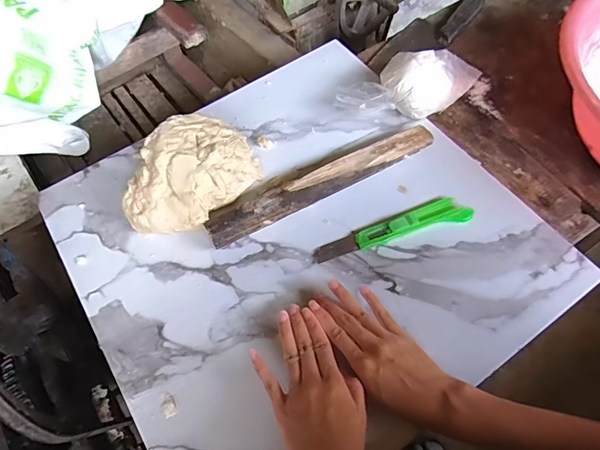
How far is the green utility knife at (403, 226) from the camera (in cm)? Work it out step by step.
Edge pixels: (312, 253), (472, 208)
Actual size across the line of sight ≈ 19.6 cm
Size in pixels = sqrt((472 - 312)^2 + (253 - 208)^2) = 166 px
Focal length ≈ 420 px
Distance from the camera = focal length * actual size / size in pixels = 420 * 19.6 / 166 = 49.6 cm
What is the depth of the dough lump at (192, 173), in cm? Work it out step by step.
Edge pixels: (130, 179), (261, 178)
Actual size across the line of sight ≈ 16.0 cm
Size in pixels = sqrt((261 - 130)^2 + (179 - 178)^2) = 131 px
Distance from the camera = focal length * actual size / size in pixels = 420 * 16.0 / 131 = 51.3 cm
